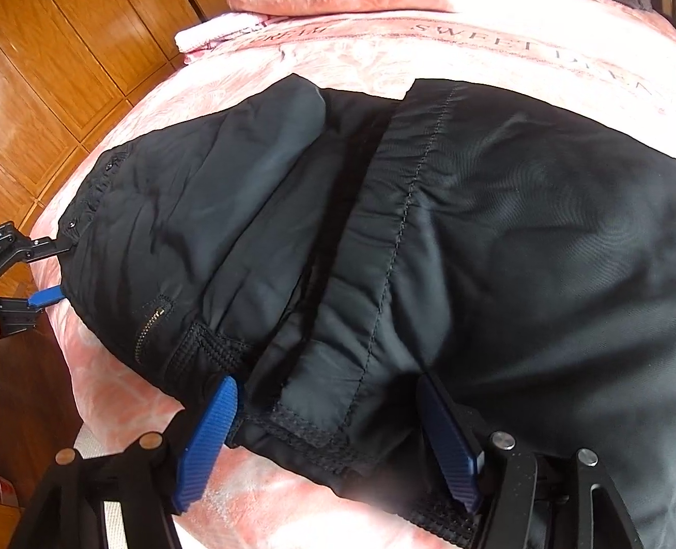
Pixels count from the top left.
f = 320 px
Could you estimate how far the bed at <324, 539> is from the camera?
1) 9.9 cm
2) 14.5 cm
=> 1
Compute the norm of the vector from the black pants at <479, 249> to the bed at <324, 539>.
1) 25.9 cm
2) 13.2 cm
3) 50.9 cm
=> 2
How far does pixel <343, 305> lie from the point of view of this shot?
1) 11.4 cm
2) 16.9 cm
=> 1
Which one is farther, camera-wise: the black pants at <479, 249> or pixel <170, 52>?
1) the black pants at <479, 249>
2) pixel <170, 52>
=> 2
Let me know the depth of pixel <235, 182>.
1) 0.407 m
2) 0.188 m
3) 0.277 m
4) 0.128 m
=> 2
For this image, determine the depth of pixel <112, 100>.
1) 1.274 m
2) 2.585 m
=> 1
